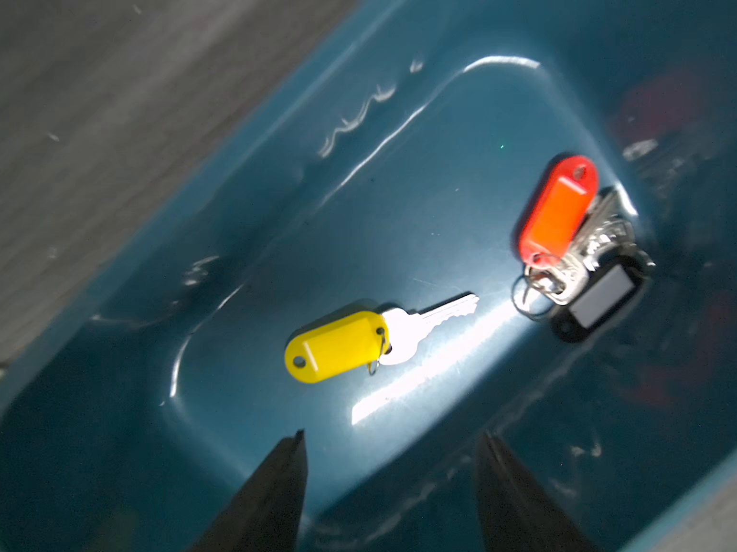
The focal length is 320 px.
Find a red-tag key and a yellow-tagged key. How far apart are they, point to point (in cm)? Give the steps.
Red-tag key: pixel (571, 185), depth: about 13.7 cm
Yellow-tagged key: pixel (348, 342), depth: about 13.9 cm
Offset in the image plane: about 11.4 cm
Depth offset = 13.9 - 13.7 = 0.2 cm
Distance = sqrt(offset in the image plane^2 + depth offset^2) = sqrt(11.4^2 + 0.2^2) = 11.4 cm
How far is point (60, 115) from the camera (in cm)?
12.1
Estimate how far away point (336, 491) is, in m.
0.16
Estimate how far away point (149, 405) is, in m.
0.13
